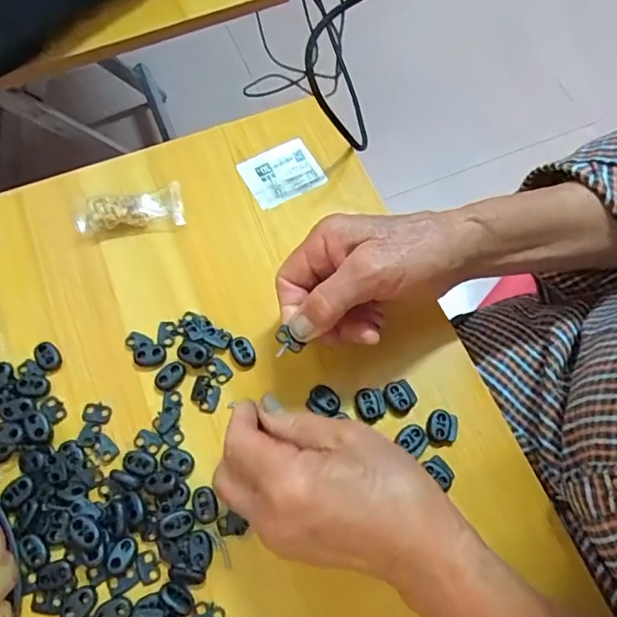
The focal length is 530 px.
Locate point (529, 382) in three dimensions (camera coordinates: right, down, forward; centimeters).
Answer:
(16.4, 5.5, 39.1)

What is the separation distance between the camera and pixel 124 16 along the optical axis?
0.49 meters

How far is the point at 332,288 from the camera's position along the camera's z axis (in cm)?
29.7

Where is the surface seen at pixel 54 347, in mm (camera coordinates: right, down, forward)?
(-175, 27, 365)

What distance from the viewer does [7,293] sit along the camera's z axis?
0.37 metres

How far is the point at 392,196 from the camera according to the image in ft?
3.26

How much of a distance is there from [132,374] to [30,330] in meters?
0.07

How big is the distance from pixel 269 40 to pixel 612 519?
62.9cm

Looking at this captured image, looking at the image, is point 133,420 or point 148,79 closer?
point 133,420

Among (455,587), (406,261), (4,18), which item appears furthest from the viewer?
(4,18)

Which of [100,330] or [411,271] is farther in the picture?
[100,330]

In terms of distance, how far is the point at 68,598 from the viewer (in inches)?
12.03

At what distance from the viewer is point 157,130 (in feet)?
3.65

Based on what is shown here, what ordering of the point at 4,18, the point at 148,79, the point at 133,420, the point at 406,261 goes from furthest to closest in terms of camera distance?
the point at 148,79 → the point at 4,18 → the point at 133,420 → the point at 406,261

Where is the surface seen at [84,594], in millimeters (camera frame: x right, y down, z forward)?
(-131, 166, 308)

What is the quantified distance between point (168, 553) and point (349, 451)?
5.60 inches

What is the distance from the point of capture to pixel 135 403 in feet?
1.17

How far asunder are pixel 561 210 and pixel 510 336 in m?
0.11

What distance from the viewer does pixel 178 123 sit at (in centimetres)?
112.7

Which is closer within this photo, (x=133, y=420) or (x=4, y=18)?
(x=133, y=420)

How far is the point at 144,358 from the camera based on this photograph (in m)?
0.36

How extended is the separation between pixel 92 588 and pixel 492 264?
1.017 ft

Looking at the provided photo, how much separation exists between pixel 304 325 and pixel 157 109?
36.35 inches
